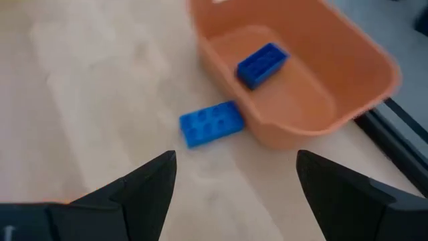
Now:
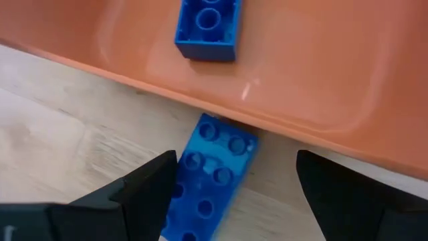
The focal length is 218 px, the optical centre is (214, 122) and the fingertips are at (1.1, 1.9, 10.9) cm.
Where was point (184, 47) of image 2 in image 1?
[238, 69]
